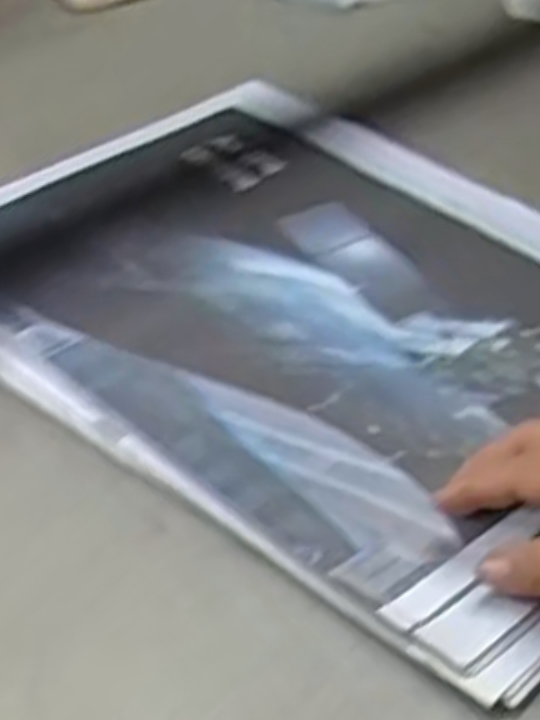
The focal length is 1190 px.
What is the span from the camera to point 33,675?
45.6cm

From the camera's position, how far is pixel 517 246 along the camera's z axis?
25.74 inches

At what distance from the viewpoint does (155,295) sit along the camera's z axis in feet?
2.081

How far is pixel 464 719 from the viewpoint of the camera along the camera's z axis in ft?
1.383

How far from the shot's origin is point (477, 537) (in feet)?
1.585

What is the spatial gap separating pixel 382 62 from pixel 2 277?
0.386 metres

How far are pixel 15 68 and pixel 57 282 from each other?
0.291 meters

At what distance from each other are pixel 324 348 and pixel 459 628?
0.185 metres

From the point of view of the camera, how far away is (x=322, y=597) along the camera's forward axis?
1.533 ft

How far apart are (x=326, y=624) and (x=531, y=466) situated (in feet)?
0.331

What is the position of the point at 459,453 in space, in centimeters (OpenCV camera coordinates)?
(8.3, 4.1, 52.0)

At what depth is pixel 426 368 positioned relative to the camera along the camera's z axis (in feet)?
1.887

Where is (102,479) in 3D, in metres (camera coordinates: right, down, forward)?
(-0.074, 0.053, 0.531)

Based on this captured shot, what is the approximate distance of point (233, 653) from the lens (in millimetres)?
452

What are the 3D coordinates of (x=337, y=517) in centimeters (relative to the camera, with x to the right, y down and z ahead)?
(2.8, 6.5, 49.1)

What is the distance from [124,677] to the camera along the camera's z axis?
450 millimetres

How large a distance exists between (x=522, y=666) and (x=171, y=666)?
0.134 meters
